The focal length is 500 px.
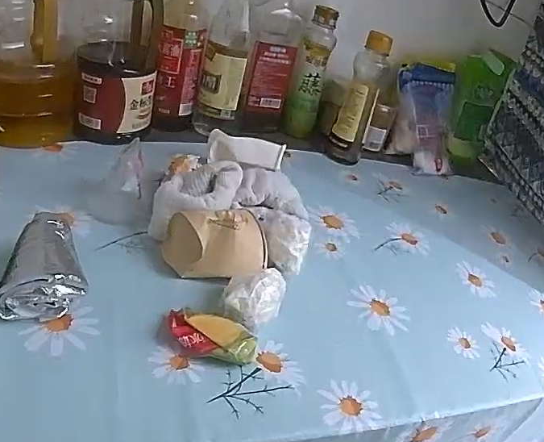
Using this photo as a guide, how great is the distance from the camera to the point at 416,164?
2.585 feet

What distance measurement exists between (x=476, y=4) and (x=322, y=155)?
0.415 meters

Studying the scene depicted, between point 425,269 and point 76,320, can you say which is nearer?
point 76,320

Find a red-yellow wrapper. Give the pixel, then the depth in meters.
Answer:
(210, 335), 0.370 meters

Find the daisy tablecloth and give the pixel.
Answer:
(394,374)

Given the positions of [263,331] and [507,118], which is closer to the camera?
[263,331]

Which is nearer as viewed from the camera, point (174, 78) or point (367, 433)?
point (367, 433)

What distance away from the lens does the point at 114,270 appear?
1.400 feet

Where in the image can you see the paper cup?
(217,243)

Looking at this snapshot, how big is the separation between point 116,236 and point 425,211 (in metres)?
0.438

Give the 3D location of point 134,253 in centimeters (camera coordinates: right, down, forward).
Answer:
(-12.8, 2.9, 45.1)

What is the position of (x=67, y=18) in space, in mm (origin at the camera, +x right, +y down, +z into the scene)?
(-218, -250, 519)

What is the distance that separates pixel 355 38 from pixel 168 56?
0.307m

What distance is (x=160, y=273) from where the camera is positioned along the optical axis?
0.441 meters

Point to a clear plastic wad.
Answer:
[255, 298]

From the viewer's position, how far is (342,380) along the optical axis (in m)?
0.399

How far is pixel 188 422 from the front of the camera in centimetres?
32.5

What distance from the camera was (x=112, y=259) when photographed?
439 millimetres

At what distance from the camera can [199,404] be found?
0.341 m

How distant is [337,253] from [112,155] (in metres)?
0.290

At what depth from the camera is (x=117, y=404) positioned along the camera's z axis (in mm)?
320
